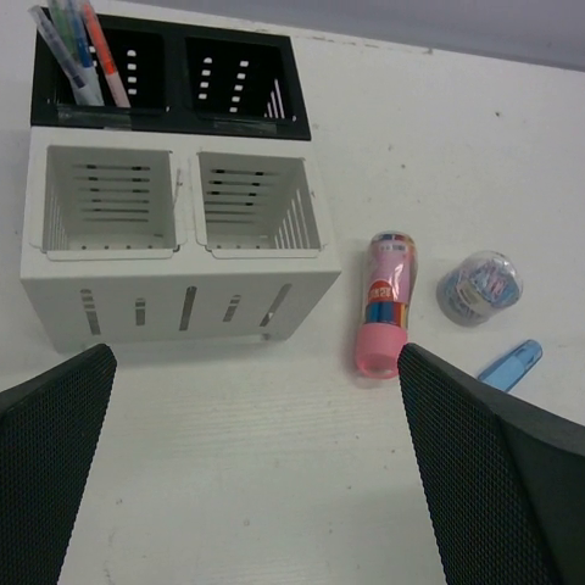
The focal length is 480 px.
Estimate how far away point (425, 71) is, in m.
0.615
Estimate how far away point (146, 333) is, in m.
0.352
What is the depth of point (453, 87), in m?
0.616
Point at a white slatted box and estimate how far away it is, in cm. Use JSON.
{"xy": [229, 230], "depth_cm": 40.6}
